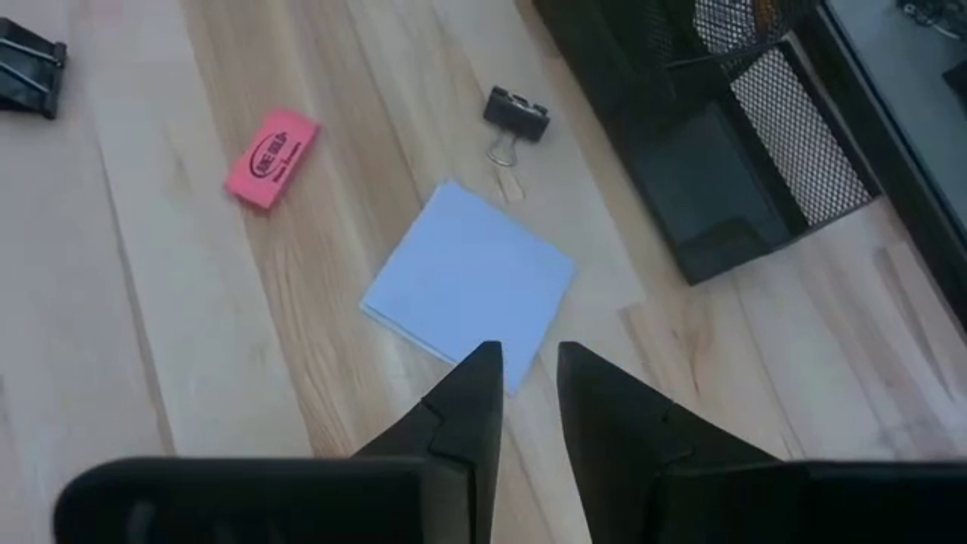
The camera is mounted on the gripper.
If I wanted my jaws lined up with the black binder clip near (32, 58), how far would I slide sideways?
Answer: 18.7 centimetres to the left.
If I wanted my jaws lined up with the pink eraser, how far would I slide sideways?
Answer: 10.5 centimetres to the left.
Is the black binder clip near (32, 58) still farther away than 4.7 centimetres along the line the tool tip is pointing? Return a boolean.
Answer: True
vertical offset, wrist-cam image, gripper line to the black binder clip near (32, 58)
Answer: 6.7 centimetres up.
